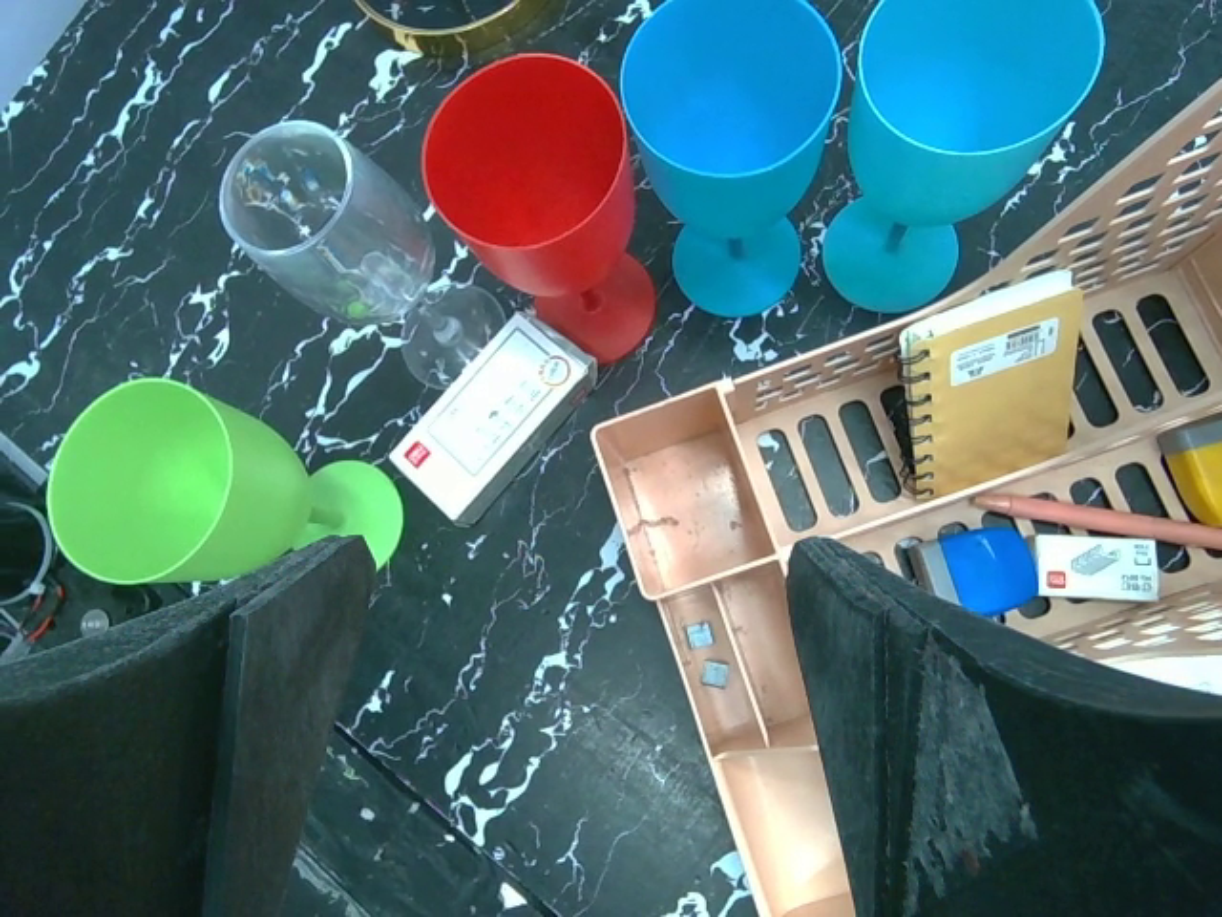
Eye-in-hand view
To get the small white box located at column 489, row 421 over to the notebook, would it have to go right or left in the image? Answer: Right
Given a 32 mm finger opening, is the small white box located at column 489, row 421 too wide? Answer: Yep
